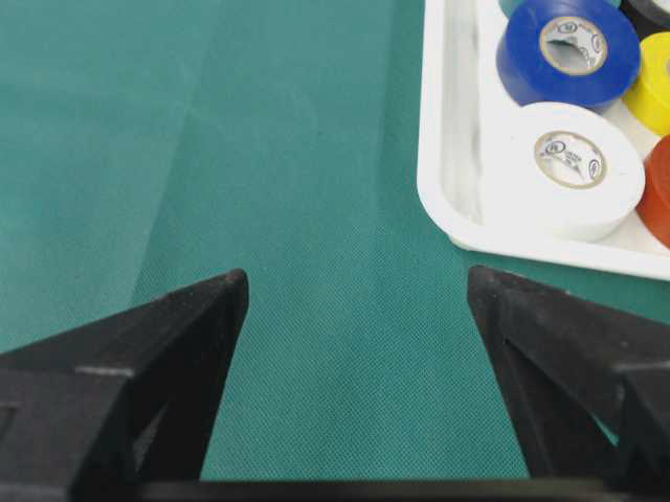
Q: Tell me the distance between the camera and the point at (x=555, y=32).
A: Roughly 37.5 cm.
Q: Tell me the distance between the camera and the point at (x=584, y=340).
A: Roughly 9.8 cm.
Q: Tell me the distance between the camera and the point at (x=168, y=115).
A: Roughly 34.6 cm.
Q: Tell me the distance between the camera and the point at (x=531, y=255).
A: Roughly 28.1 cm.
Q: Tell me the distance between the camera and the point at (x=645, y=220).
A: Roughly 34.2 cm.
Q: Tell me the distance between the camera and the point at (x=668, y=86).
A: Roughly 37.1 cm.
